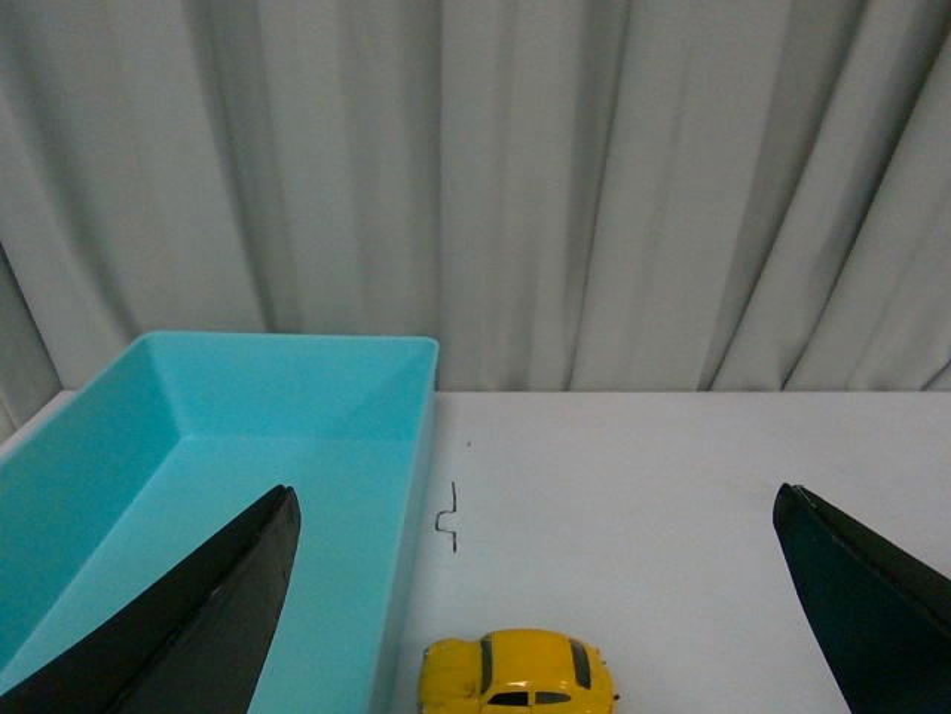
The remaining forward travel before the fingers are even with the small dark squiggle seen at x=450, y=518 is 25.1 cm.
Measured along the approach axis, the fingertips are short of the yellow beetle toy seen at x=517, y=673 by 10.3 cm.
I need to move sideways to line up with the small dark squiggle seen at x=450, y=518, and the move is 2.6 cm to the left.
